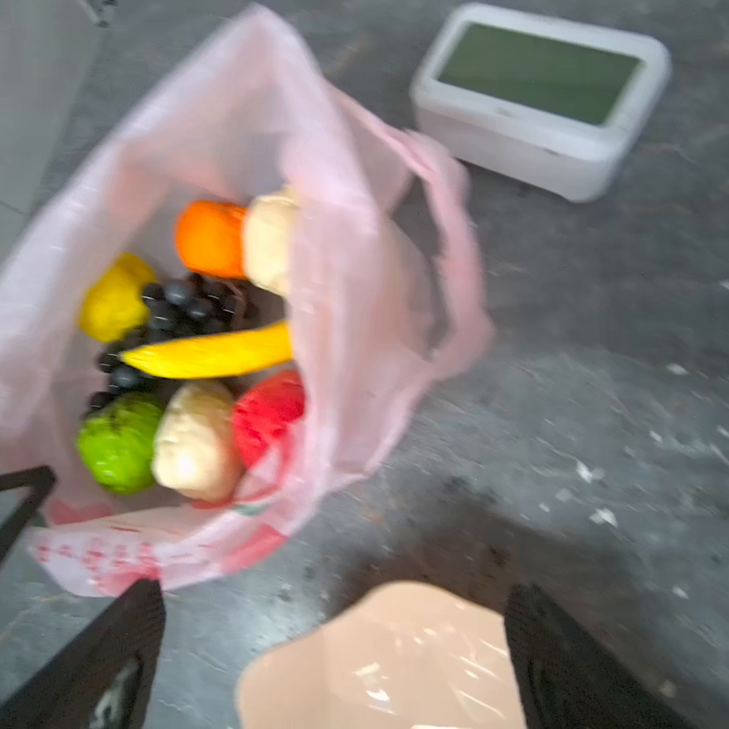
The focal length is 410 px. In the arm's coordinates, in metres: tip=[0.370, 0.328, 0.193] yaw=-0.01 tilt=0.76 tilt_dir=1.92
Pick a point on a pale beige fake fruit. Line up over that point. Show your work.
Pale beige fake fruit: pixel (270, 219)
Going straight down, the gripper lands at: (423, 515)
Error right in the image: about -0.079 m
Error up in the image: about 0.174 m
Image right, in the arm's axes = (cos(yaw), sin(yaw)) = (cos(-0.01), sin(-0.01)) = (1.000, -0.010)
Image up, in the arm's axes = (-sin(yaw), cos(yaw)) = (0.010, 1.000)
Move = error right * image right + error up * image up = -0.079 * (1.000, -0.010) + 0.174 * (0.010, 1.000) = (-0.077, 0.175) m
Target = tip + move = (0.370, 0.328) + (-0.077, 0.175) = (0.293, 0.503) m
Length of the move = sqrt((-0.077)^2 + 0.175^2) = 0.191 m
Lined up before the move (within 0.02 m)? 0.191 >= 0.02, so no
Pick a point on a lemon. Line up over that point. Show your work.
Lemon: pixel (116, 312)
Going straight down, the gripper lands at: (423, 515)
Error right in the image: about -0.212 m
Error up in the image: about 0.136 m
Image right, in the arm's axes = (cos(yaw), sin(yaw)) = (cos(-0.01), sin(-0.01)) = (1.000, -0.010)
Image up, in the arm's axes = (-sin(yaw), cos(yaw)) = (0.010, 1.000)
Move = error right * image right + error up * image up = -0.212 * (1.000, -0.010) + 0.136 * (0.010, 1.000) = (-0.211, 0.138) m
Target = tip + move = (0.370, 0.328) + (-0.211, 0.138) = (0.159, 0.466) m
Length of the move = sqrt((-0.211)^2 + 0.138^2) = 0.252 m
Lined up before the move (within 0.02 m)? 0.252 >= 0.02, so no
